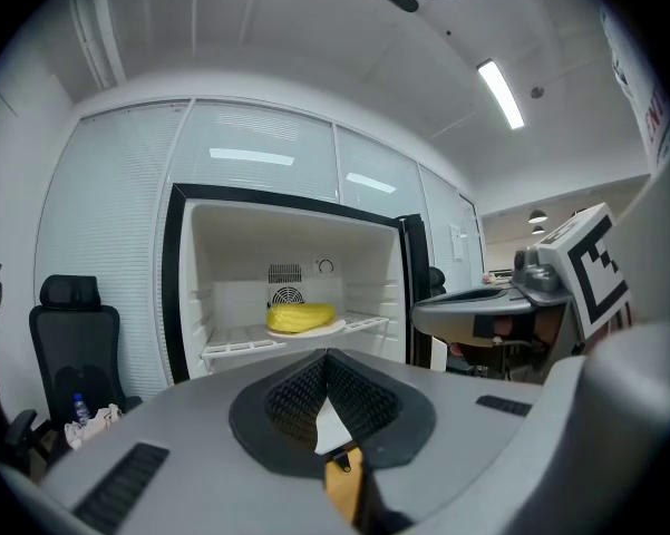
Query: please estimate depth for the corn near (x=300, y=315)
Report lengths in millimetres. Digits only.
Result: 257
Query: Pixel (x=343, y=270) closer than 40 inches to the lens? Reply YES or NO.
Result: YES
